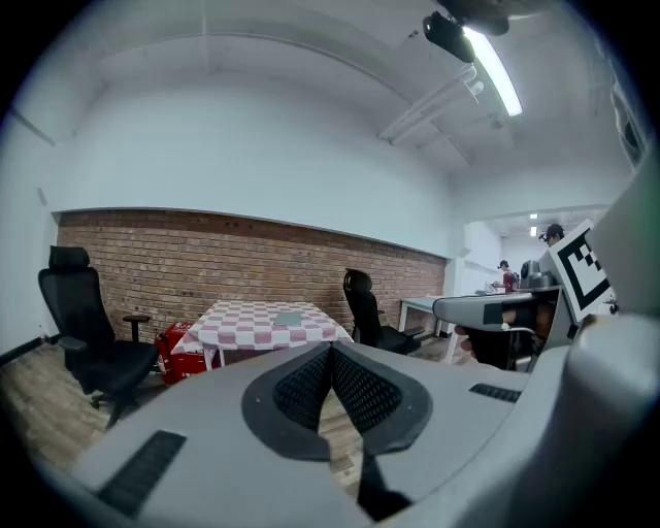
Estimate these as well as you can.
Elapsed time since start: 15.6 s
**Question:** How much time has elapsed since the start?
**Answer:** 15.6 s

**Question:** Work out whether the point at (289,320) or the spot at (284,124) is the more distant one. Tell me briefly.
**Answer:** Looks like the spot at (284,124).

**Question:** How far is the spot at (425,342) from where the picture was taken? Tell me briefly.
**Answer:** Around 2.19 m.

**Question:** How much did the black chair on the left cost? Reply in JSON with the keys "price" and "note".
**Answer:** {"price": null, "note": "The photo can't show what the chair cost."}

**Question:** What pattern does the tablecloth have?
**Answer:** Pink and white checks

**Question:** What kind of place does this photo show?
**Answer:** It shows an indoor room with office chairs, tables and a partly brick wall.

